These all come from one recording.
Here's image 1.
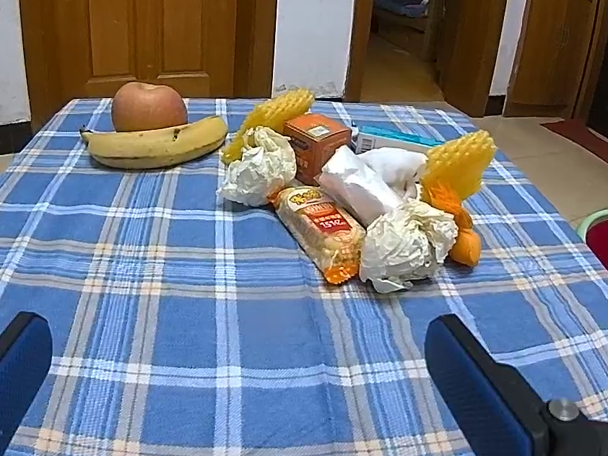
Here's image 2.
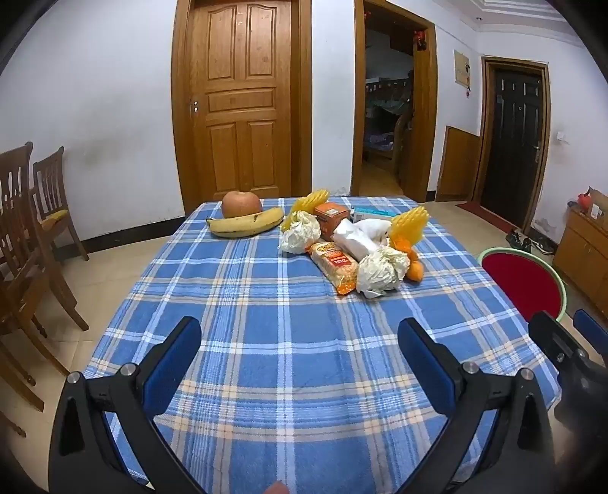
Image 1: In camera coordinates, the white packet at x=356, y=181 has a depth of 31cm.
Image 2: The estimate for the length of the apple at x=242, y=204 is 7cm.
